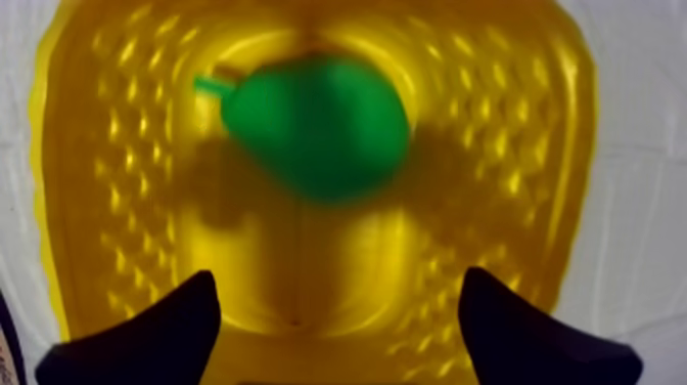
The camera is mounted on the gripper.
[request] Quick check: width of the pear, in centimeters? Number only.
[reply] 8.4
